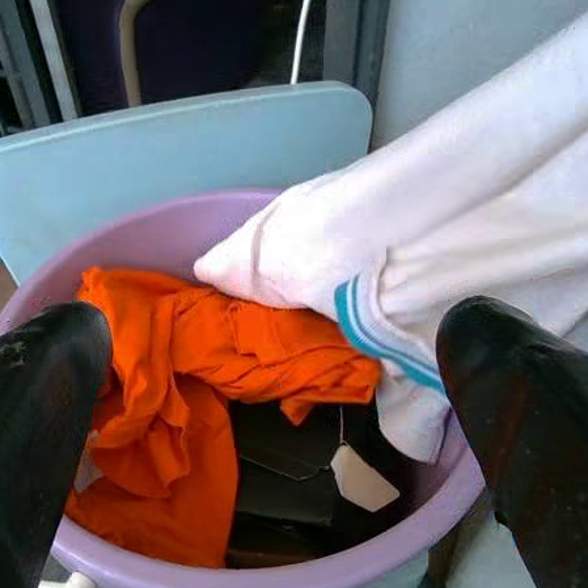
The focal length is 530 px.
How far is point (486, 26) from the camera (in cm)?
75.0
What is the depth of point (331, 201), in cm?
32.3
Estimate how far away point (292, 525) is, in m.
0.360
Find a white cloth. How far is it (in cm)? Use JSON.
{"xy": [517, 197], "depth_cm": 25.3}
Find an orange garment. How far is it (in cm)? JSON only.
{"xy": [191, 346], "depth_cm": 41.2}
